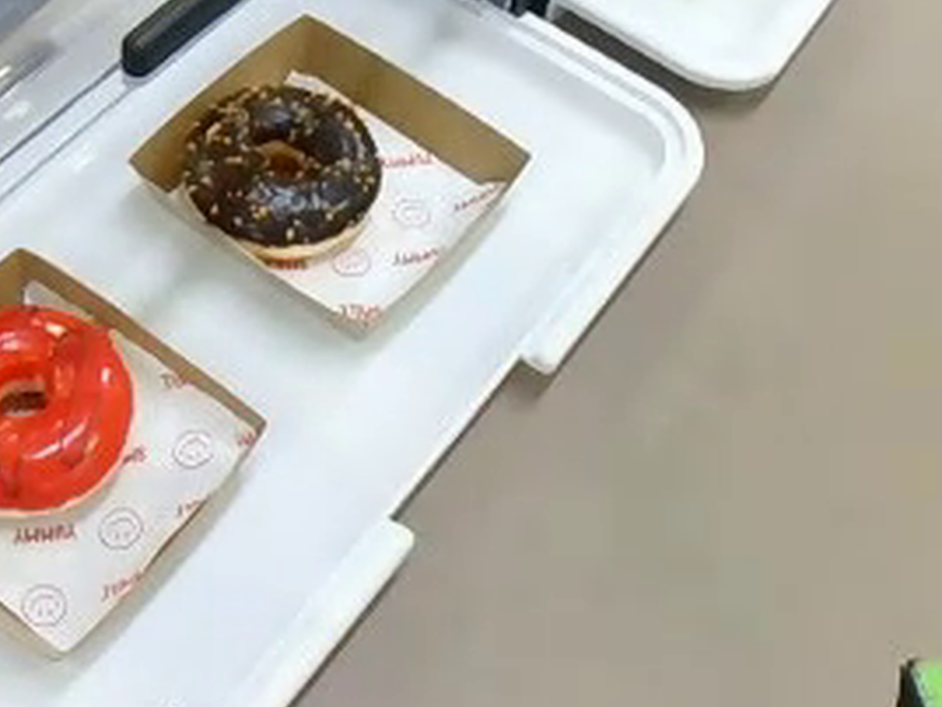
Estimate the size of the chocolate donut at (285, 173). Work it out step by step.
True span: about 9.0 cm
Opposite edges: (198, 127), (370, 213)
Apparent span = sqrt((370 - 198)^2 + (213 - 127)^2) = 192 px
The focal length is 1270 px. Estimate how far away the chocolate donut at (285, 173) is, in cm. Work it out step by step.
Depth = focal length * true span / apparent span = 1270 * 9.0 / 192 = 59.5 cm
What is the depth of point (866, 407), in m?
0.587
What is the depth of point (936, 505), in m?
0.565
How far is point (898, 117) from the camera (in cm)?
69.3
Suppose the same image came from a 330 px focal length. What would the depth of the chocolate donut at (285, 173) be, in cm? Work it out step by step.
Depth = focal length * true span / apparent span = 330 * 9.0 / 192 = 15.5 cm
